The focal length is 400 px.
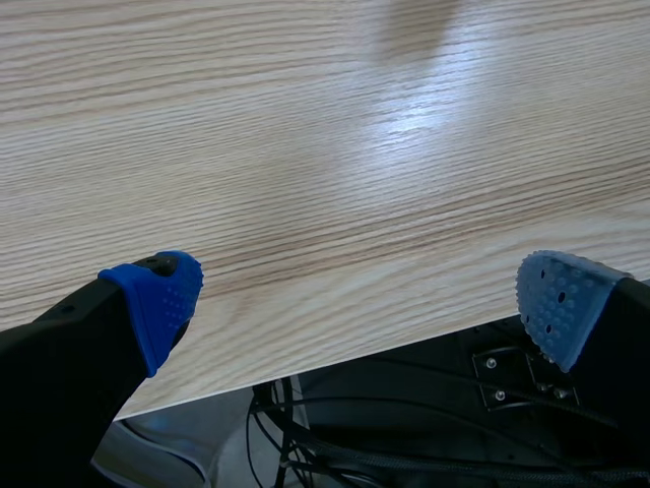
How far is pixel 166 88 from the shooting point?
0.168 meters

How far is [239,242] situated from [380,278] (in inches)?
2.33

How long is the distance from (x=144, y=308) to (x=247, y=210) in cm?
8.1

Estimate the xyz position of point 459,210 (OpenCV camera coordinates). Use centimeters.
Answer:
(5.6, -1.8, 17.1)

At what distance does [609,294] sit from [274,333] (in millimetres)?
113

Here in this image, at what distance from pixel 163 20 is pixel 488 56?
0.146m

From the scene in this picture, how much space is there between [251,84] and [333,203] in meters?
0.063

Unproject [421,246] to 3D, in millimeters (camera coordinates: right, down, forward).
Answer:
(39, -2, 167)

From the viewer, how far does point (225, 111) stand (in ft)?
0.552

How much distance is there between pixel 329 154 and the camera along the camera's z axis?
0.169 metres

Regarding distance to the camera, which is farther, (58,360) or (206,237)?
(206,237)

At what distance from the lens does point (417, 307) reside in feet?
0.539

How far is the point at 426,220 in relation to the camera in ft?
0.554

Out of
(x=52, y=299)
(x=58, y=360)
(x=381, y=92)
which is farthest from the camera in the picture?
(x=381, y=92)

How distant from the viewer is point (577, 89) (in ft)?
0.600

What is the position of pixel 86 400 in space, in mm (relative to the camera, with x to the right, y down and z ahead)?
(-45, 28, 74)

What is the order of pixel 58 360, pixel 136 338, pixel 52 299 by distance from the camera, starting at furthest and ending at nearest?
1. pixel 52 299
2. pixel 136 338
3. pixel 58 360

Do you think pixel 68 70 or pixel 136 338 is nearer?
pixel 136 338

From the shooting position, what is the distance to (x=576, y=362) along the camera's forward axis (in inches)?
3.48

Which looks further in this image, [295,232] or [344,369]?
[344,369]

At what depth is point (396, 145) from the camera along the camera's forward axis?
0.172m

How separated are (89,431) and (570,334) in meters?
0.101

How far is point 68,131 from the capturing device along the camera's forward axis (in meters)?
0.162
